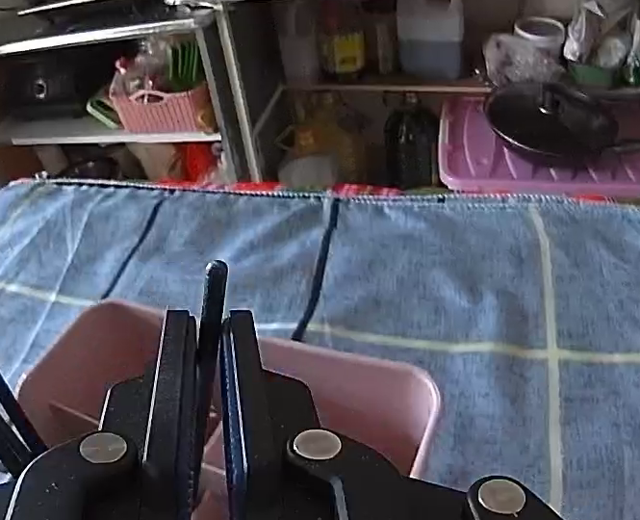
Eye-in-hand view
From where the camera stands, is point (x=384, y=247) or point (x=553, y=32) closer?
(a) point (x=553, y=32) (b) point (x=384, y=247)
(b) point (x=384, y=247)
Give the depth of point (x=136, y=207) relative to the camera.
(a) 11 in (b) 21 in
(b) 21 in
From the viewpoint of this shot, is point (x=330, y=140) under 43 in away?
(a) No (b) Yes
(a) No
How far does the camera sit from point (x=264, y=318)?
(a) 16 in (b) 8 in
(a) 16 in
